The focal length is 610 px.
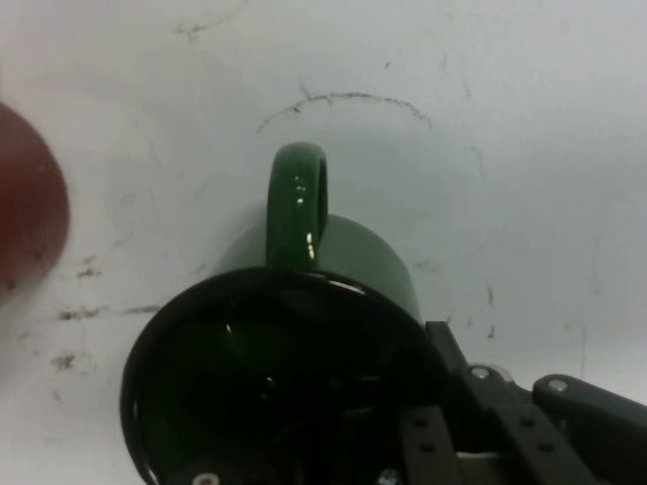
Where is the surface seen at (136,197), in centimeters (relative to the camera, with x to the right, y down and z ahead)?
(-7.5, -1.8, 24.5)

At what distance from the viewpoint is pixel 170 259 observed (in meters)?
0.252

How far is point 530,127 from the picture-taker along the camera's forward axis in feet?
0.764

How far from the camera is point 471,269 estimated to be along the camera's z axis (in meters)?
0.249

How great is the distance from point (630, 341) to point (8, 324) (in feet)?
0.855

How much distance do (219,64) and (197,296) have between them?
11.4 centimetres

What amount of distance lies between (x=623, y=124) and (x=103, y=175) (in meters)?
0.200

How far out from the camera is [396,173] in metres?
0.239

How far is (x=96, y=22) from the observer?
0.227 m

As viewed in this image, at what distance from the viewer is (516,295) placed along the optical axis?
0.826ft

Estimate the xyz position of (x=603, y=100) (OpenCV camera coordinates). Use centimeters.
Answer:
(10.4, -5.3, 23.0)

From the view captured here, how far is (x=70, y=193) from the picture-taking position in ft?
0.804

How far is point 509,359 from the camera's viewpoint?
0.851ft

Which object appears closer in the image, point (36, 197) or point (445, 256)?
point (36, 197)

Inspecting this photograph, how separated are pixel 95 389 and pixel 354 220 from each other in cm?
13.6

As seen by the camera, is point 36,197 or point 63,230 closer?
point 36,197

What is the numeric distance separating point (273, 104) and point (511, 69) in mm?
89

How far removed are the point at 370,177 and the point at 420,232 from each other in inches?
1.19

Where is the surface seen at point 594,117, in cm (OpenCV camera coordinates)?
(10.1, -4.7, 23.1)

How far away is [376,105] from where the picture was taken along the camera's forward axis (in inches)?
9.14
